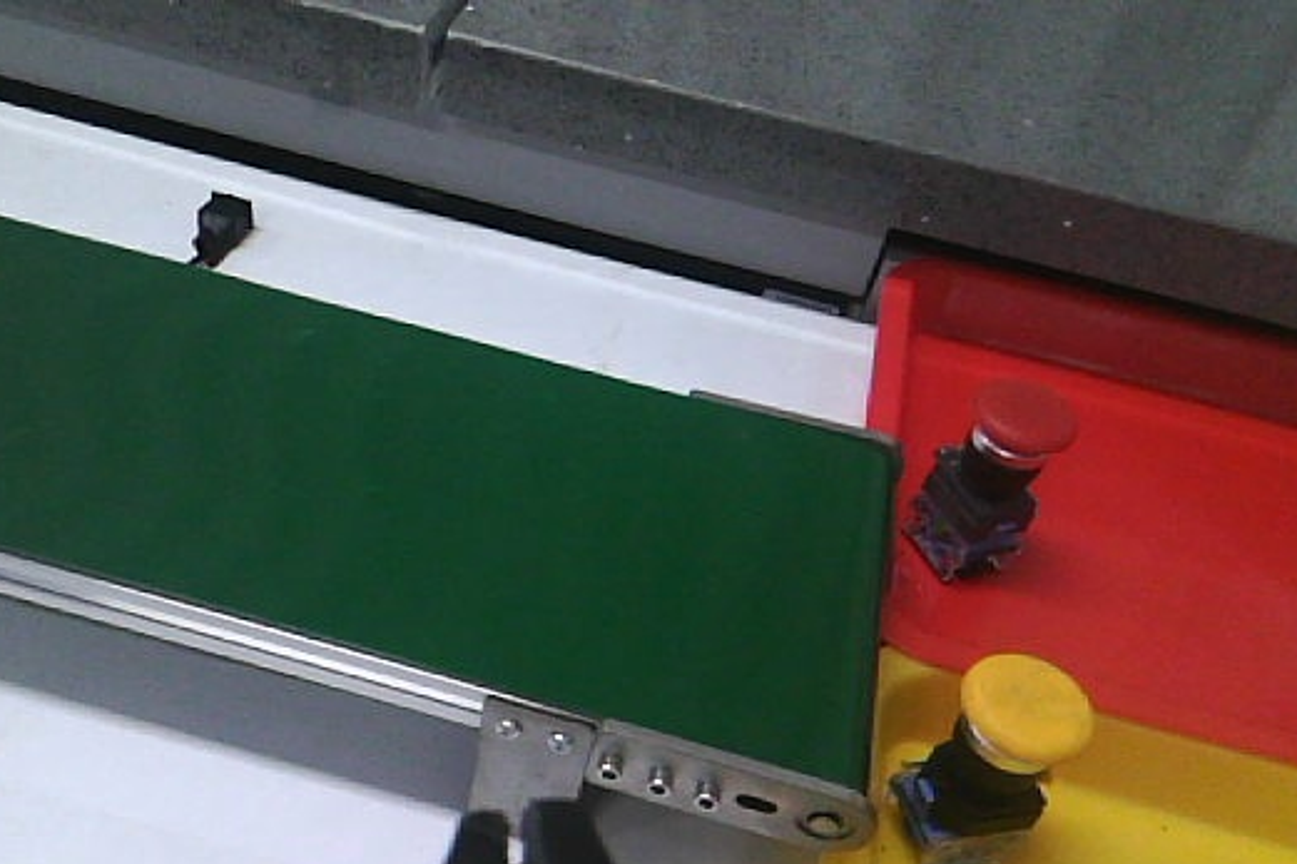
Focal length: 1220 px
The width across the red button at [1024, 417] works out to 3.5 centimetres.
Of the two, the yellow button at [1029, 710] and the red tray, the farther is the red tray.
